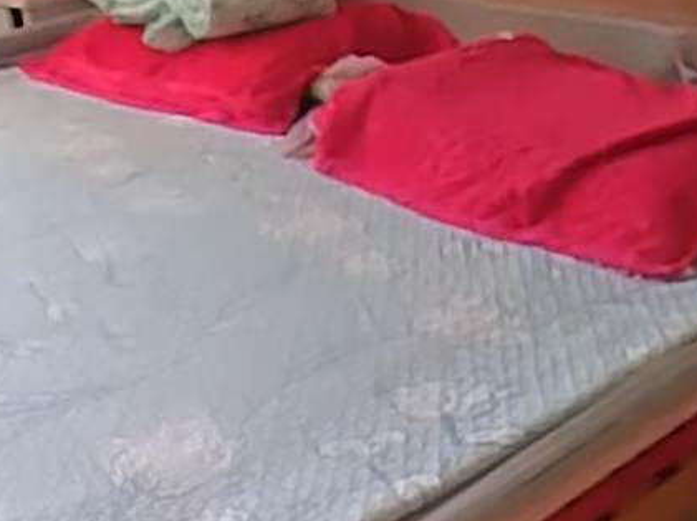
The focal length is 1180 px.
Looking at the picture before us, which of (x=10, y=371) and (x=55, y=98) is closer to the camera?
(x=10, y=371)

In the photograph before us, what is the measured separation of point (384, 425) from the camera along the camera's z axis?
1.122m

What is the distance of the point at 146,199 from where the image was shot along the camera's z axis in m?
1.678

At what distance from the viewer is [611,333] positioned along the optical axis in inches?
48.81

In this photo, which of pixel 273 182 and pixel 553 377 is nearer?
pixel 553 377

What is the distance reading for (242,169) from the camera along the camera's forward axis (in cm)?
172.3

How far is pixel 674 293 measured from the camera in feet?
4.260

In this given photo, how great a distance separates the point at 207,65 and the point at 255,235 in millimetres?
529

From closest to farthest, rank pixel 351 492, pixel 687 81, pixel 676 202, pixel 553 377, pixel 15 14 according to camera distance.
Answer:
pixel 351 492 < pixel 553 377 < pixel 676 202 < pixel 687 81 < pixel 15 14

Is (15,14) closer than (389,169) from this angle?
No

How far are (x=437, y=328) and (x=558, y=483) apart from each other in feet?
0.931

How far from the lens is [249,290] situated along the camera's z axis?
1.411 m

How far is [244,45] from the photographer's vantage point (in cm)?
197.1

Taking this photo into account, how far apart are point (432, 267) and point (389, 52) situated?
0.576 meters

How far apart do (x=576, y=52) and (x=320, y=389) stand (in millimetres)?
758

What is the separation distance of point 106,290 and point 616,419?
63.6 cm

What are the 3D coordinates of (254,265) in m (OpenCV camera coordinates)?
(-0.118, 0.006, 1.470)

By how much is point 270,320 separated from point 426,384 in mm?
238

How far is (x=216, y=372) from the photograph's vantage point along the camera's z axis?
1.230 metres

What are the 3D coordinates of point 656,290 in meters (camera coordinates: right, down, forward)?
(0.330, 0.033, 1.310)

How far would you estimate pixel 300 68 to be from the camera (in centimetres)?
184.4

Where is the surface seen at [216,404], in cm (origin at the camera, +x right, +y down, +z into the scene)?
(-13.4, 14.5, 118.1)

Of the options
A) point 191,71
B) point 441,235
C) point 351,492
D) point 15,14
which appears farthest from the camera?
point 15,14
